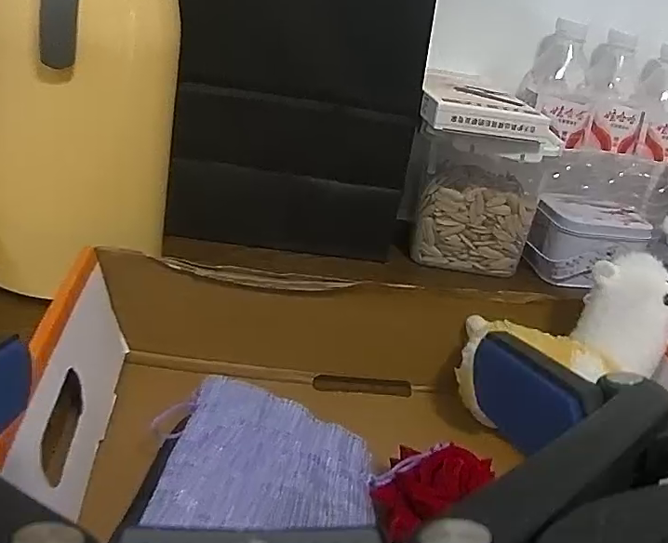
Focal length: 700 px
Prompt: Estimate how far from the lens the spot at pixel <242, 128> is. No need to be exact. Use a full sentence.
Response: From the viewpoint of this photo, the spot at pixel <242, 128> is 54 centimeters away.

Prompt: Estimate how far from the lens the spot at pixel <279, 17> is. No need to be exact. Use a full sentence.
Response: From the viewpoint of this photo, the spot at pixel <279, 17> is 51 centimeters away.

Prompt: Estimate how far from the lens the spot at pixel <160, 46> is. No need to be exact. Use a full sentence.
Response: From the viewpoint of this photo, the spot at pixel <160, 46> is 41 centimeters away.

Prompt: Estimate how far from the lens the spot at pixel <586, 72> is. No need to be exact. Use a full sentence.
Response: From the viewpoint of this photo, the spot at pixel <586, 72> is 65 centimeters away.

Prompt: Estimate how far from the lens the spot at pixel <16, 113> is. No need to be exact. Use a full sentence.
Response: From the viewpoint of this photo, the spot at pixel <16, 113> is 38 centimeters away.

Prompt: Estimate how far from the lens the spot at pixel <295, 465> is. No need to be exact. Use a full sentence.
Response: From the viewpoint of this photo, the spot at pixel <295, 465> is 29 centimeters away.

